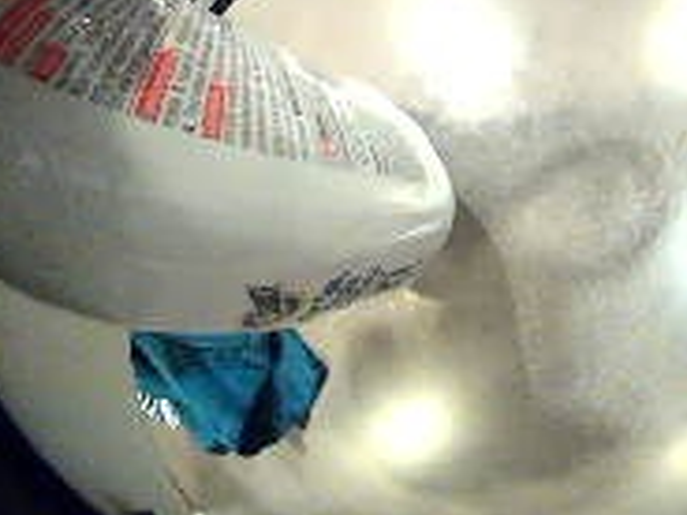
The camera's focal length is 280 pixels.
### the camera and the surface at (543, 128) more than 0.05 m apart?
Yep.

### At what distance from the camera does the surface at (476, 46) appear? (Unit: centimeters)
Approx. 10.7 cm.

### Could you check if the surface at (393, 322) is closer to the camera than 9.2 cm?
Nope.

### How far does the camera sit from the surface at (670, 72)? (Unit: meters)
Approx. 0.047 m.

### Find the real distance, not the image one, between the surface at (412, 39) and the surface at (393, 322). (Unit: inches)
Approx. 6.5 in.

